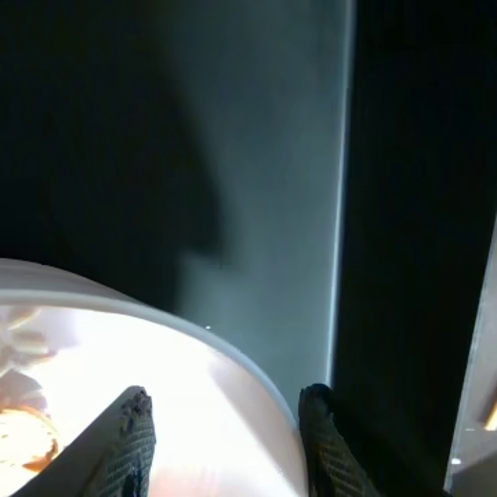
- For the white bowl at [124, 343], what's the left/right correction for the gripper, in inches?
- 0.9 inches left
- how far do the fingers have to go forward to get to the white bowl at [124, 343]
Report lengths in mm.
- about 15 millimeters
